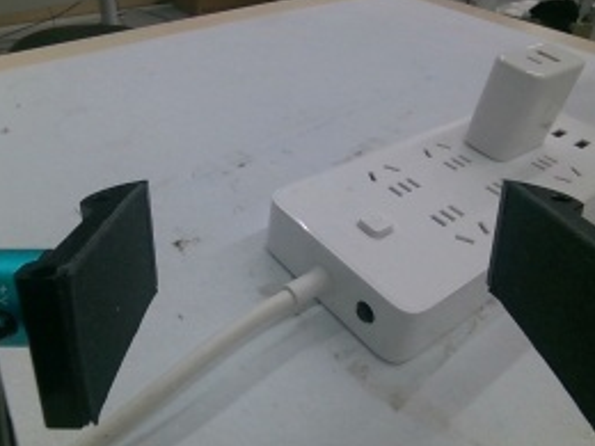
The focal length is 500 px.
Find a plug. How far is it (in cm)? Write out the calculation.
Pixel: (536, 72)
Edges: (492, 158), (548, 45)
Apparent span = √((548 - 492)² + (158 - 45)²) = 126 px
True span ≈ 6.3 cm
Distance = focal length × true span / apparent span = 500 × 6.3 / 126 = 25.0 cm
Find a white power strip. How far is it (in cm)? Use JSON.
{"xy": [385, 220], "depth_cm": 20.8}
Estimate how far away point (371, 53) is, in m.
0.45
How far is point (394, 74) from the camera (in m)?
0.42
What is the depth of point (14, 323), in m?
0.08
